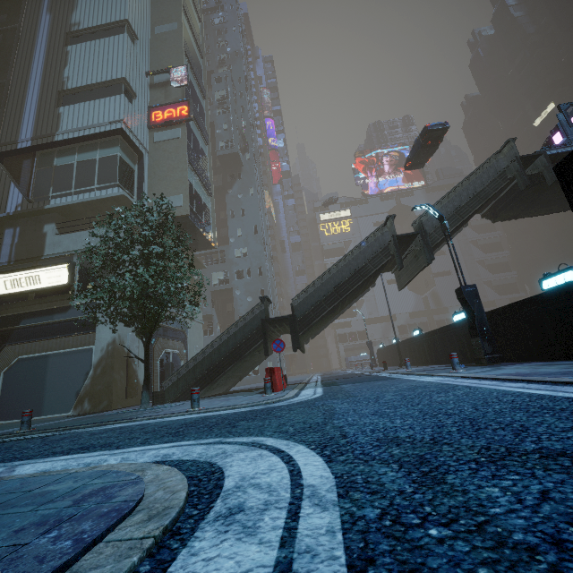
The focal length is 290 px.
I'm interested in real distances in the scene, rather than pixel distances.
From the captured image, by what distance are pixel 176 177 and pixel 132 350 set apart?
12526 mm

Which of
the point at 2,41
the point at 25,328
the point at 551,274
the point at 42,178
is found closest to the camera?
the point at 551,274

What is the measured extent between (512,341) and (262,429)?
1043cm

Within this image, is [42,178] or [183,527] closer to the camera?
[183,527]

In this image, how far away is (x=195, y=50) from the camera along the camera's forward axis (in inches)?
1188

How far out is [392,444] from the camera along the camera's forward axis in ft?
7.66

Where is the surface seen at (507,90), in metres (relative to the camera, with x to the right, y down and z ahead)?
(59.51, -52.75, 77.25)

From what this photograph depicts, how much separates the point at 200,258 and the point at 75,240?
22.5 metres

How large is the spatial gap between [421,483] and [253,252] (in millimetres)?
36944

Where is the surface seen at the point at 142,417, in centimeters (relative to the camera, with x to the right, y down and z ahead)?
(-379, 346, 756)

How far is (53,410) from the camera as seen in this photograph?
1431cm

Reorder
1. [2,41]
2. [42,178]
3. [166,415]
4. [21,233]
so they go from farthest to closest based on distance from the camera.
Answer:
[2,41] > [42,178] > [21,233] > [166,415]

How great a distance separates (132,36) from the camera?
900 inches

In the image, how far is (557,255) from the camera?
228ft

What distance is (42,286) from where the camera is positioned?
51.1 feet

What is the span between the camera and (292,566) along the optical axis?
3.38 ft

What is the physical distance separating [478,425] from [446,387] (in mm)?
3501

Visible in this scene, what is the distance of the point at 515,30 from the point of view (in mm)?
70250

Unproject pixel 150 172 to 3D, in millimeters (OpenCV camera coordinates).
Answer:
(-10098, -8498, 21328)

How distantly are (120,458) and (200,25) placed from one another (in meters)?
45.3

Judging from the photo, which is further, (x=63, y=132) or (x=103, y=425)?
(x=63, y=132)

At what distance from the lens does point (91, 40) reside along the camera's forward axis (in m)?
22.0
